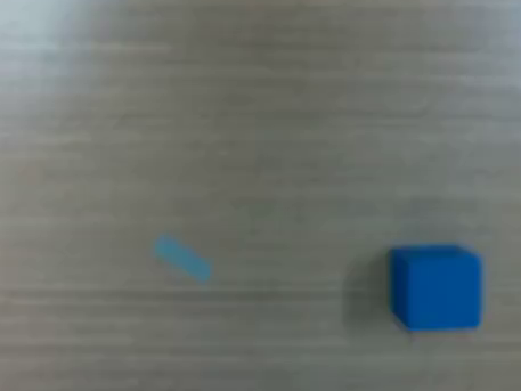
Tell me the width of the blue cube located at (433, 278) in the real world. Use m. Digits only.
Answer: 0.032
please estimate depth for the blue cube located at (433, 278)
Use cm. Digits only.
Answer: 23.9
